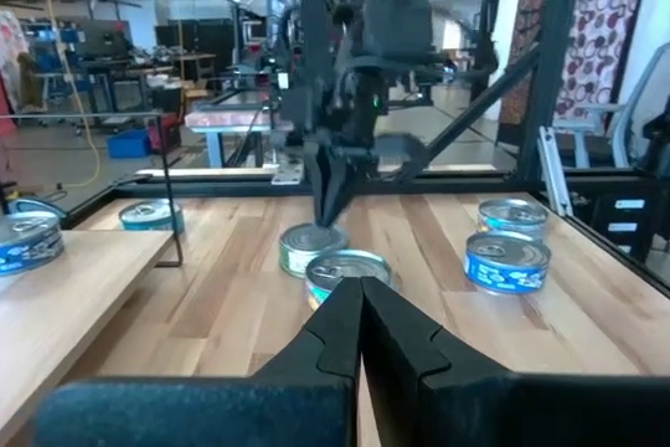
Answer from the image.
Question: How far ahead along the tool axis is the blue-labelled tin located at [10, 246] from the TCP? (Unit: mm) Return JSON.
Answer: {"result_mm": 247}

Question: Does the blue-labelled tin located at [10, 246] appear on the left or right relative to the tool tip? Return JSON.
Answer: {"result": "left"}

